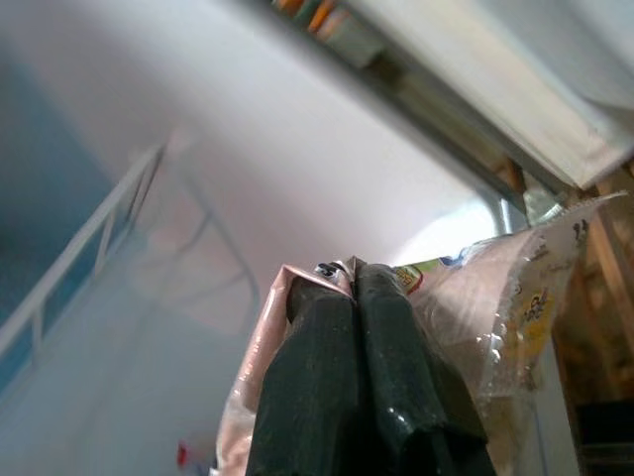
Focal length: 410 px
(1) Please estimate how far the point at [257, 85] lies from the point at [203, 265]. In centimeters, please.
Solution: 15.5
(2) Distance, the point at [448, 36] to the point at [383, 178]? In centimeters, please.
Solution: 8.6
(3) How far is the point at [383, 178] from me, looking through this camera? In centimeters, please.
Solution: 23.2
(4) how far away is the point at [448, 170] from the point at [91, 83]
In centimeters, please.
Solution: 20.0
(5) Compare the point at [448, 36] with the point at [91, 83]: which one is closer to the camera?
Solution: point at [448, 36]
